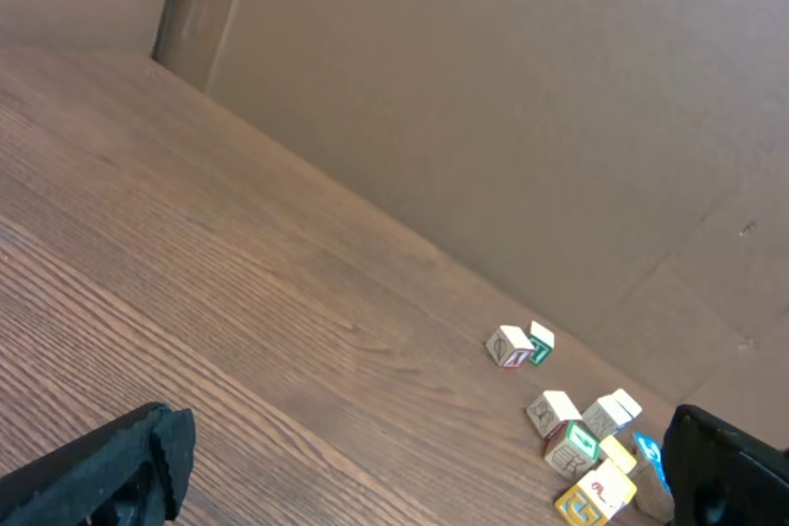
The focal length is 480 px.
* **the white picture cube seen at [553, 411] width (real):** 3.8 cm
